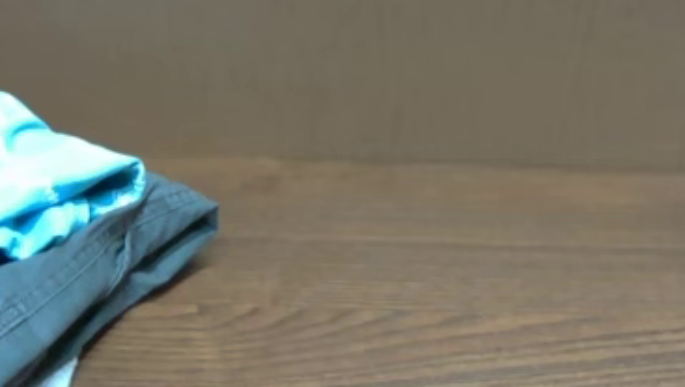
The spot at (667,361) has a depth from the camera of 36 cm.
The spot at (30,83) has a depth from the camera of 59 cm.
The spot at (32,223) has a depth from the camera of 33 cm.
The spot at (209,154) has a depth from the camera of 62 cm.
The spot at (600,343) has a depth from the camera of 37 cm.
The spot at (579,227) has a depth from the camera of 51 cm.
